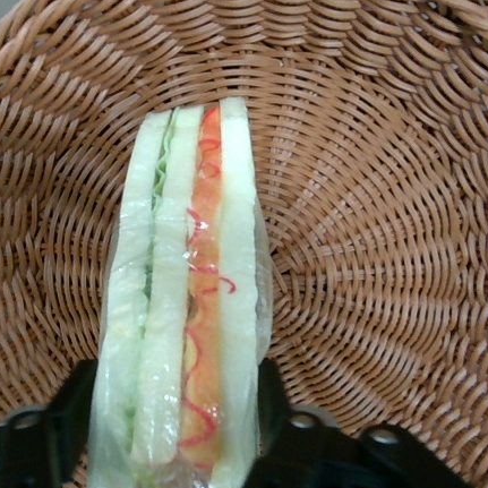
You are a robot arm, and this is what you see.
measured fingertip distance to the basket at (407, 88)	15.7 cm
